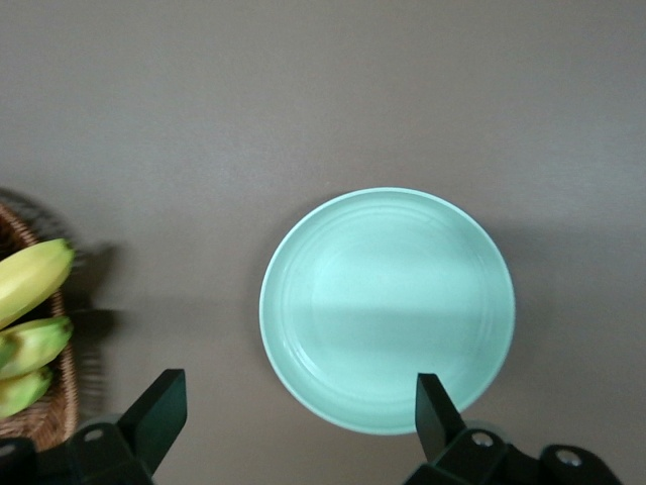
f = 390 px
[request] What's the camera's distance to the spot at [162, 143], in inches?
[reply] 13 in
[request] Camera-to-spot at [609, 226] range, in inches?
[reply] 12 in
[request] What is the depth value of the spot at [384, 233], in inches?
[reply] 13 in
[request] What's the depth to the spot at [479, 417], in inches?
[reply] 13 in
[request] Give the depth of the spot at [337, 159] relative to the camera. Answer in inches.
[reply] 13 in
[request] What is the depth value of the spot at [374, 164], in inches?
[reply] 12 in
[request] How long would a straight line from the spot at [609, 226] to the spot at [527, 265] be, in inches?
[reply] 3 in
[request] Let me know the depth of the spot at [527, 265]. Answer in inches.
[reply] 13 in
